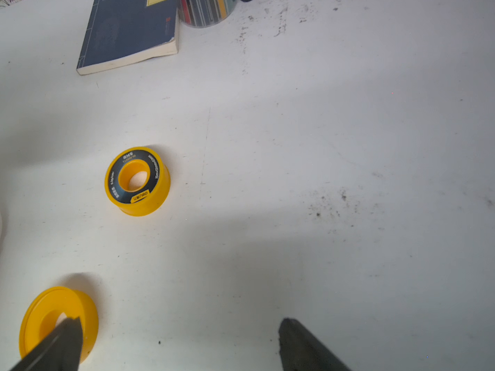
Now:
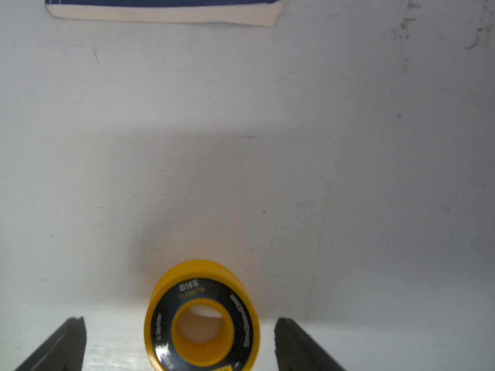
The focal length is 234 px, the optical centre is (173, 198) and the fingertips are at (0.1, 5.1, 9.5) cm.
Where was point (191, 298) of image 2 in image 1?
[128, 161]
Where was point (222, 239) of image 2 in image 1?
[154, 145]
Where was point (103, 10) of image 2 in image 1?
[100, 65]
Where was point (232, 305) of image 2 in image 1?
[149, 160]
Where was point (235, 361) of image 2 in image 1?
[150, 186]
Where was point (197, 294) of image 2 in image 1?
[132, 158]
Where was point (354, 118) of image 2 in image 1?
[220, 77]
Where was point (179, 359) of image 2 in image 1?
[122, 191]
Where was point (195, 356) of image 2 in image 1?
[131, 188]
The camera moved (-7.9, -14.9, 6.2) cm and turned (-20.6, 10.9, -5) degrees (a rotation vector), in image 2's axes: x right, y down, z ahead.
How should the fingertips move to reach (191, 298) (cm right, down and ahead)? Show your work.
Match in image 1: (128, 161)
Lens distortion: small
Corrected for the turn = (128, 161) rotated by (20.6, -10.9, 5) degrees = (77, 52)
Disparity in y = 52 - 298 = -246 px
Pixels from centre = 52 - 198 = -146 px
Depth = (focal length · move down - pixels from centre · move ahead) / disparity = (234 · (-14.9) - (-146) · 6.2) / (-246) = (-3486.6 - (-905.2)) / (-246) = -2581.4 / (-246) = 10.5 cm
Right of the camera ≈ 0.8 cm
Down from the camera ≈ 4.2 cm
Offset = (right, down, depth) - fingertips = (0.8, 4.2, 10.5) - (0.1, 5.1, 9.5) = (0.7, -0.9, 1.0) cm
Between the fingers? maybe
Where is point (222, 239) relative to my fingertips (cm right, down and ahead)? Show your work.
Match in image 1: (154, 145)
Lens distortion: small
Corrected for the turn = (154, 145) rotated by (20.6, -10.9, 5) degrees = (110, 36)
Disparity in y = 36 - 239 = -203 px
Pixels from centre = 36 - 198 = -162 px
Depth = (focal length · move down - pixels from centre · move ahead) / disparity = (234 · (-14.9) - (-162) · 6.2) / (-203) = (-3486.6 - (-1004.4)) / (-203) = -2482.2 / (-203) = 12.2 cm
Right of the camera ≈ 2.5 cm
Down from the camera ≈ 2.0 cm
Offset = (right, down, depth) - fingertips = (2.5, 2.0, 12.2) - (0.1, 5.1, 9.5) = (2.4, -3.1, 2.7) cm
Between the fingers? no
